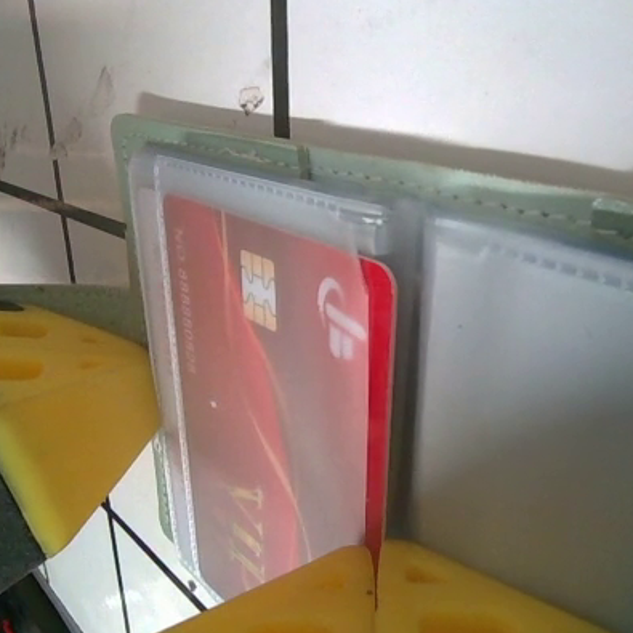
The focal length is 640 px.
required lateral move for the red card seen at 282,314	left
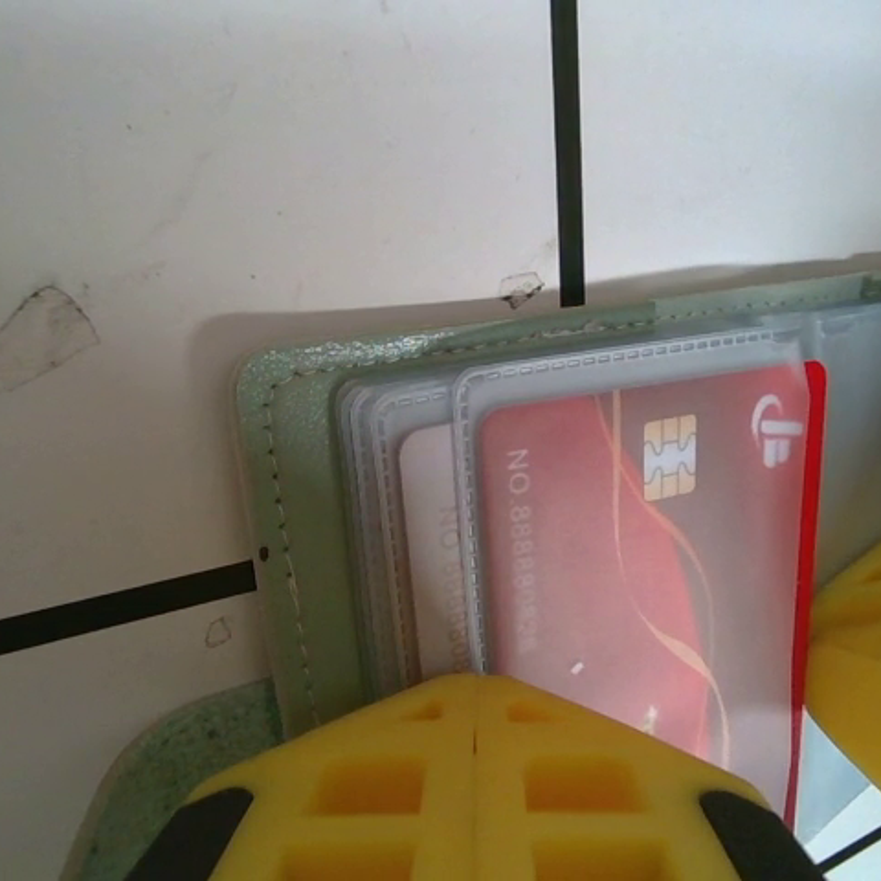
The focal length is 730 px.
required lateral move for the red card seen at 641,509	right
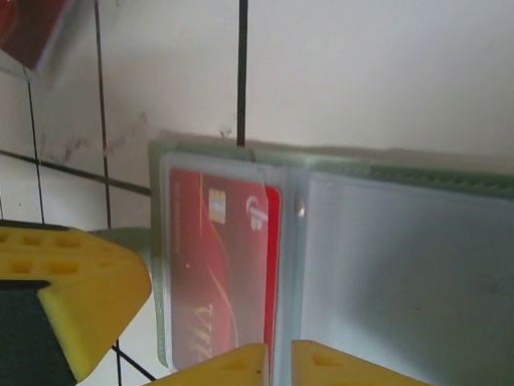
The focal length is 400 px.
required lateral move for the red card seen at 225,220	left
